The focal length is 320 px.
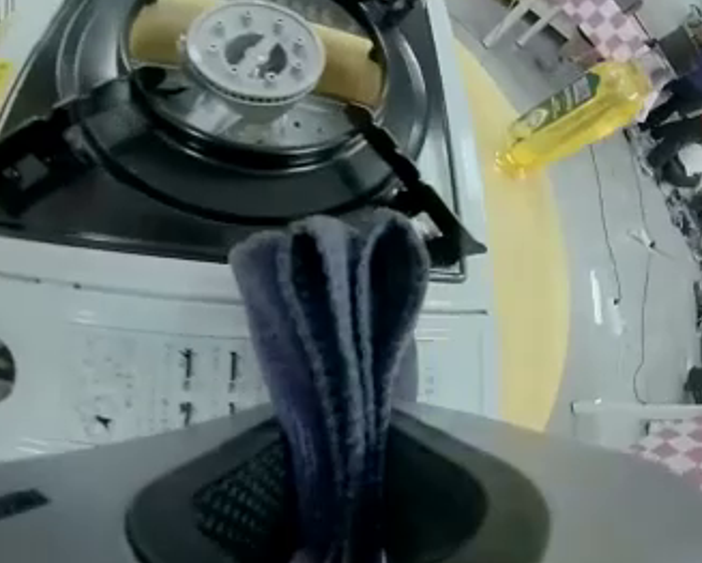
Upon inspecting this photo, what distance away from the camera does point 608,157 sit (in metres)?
2.03

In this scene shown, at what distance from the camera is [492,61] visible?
1604mm

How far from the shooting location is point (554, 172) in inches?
64.57

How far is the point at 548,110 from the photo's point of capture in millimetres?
247

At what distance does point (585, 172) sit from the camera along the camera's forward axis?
71.14 inches

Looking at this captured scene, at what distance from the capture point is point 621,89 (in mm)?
184

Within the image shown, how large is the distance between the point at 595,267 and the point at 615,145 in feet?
4.63

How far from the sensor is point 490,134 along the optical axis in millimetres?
312

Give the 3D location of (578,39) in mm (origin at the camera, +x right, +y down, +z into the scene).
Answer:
(1677, -1678, 1664)

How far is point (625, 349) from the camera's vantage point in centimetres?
169.4

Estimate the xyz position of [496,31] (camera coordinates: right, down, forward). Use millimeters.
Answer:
(907, -1482, 1516)

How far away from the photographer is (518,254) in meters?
0.31

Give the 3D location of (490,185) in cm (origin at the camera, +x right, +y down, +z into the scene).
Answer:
(14.0, -9.3, 30.0)
